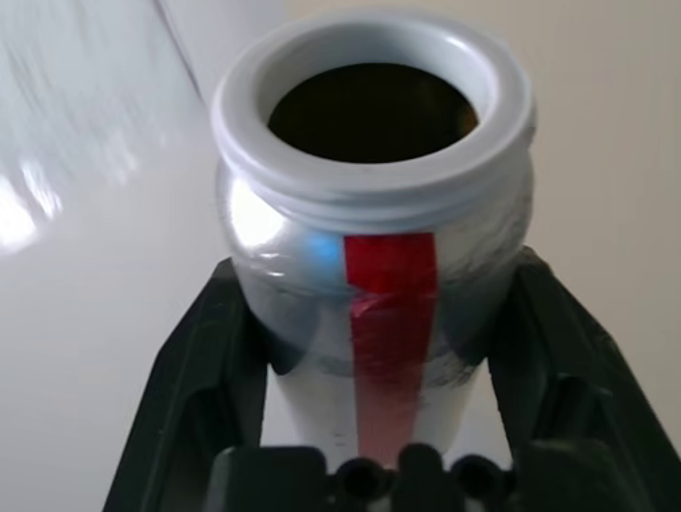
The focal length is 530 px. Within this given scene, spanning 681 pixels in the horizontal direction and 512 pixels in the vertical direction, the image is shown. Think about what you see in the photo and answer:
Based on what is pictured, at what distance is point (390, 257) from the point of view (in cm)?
7.2

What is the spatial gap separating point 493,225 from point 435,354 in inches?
0.99

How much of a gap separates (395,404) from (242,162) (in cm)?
5.4

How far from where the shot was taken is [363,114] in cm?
9.9

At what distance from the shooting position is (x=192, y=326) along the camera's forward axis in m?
0.091

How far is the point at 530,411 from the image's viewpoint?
0.086 metres

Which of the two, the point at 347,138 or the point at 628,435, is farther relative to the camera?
the point at 347,138

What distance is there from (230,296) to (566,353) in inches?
2.26

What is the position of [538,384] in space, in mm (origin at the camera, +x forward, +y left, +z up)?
(82, -31, -20)

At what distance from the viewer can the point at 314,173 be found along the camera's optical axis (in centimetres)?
6.8

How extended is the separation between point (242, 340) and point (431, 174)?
4.5cm

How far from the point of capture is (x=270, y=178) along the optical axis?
0.227 feet

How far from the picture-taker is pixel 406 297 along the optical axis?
7.4cm

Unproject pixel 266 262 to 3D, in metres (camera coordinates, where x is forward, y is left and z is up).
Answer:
(0.077, 0.011, -0.001)

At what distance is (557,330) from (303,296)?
4.1cm

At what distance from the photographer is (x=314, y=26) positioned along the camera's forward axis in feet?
0.284

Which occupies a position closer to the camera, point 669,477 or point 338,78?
point 669,477

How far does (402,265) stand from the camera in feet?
0.236

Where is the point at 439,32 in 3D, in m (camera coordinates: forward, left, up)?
(0.085, -0.017, 0.037)

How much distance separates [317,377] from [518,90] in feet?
0.195
